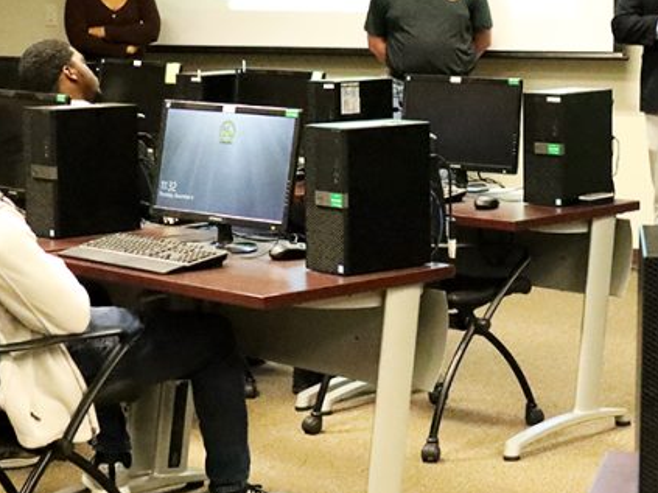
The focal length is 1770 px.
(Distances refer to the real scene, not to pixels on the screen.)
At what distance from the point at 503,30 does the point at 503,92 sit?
102 inches

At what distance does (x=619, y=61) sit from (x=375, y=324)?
4.27 meters

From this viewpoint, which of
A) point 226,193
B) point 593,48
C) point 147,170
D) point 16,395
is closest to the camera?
point 16,395

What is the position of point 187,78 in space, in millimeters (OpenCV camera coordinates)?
(-505, -602, 6386)

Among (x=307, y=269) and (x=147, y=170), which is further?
(x=147, y=170)

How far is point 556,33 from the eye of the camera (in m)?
8.36

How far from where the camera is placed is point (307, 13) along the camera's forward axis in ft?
29.5

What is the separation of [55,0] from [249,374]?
431 cm

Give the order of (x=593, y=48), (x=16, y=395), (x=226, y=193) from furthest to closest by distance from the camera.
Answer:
(x=593, y=48)
(x=226, y=193)
(x=16, y=395)

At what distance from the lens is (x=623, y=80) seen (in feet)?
27.5

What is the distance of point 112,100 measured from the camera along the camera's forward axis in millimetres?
7207

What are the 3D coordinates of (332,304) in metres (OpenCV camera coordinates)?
(0.01, 0.14, 4.36)

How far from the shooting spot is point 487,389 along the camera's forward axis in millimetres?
6123

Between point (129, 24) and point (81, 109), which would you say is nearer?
point (81, 109)

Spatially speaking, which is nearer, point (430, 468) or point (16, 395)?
point (16, 395)

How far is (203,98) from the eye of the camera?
21.0ft

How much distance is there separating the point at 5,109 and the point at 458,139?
1.52 m

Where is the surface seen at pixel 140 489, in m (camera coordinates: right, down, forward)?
(-0.51, 0.66, 4.89)

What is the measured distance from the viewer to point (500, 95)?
5950mm

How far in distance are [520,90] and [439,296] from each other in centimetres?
160

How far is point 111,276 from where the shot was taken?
14.8 feet

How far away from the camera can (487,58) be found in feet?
28.1

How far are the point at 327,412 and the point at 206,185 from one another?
118cm
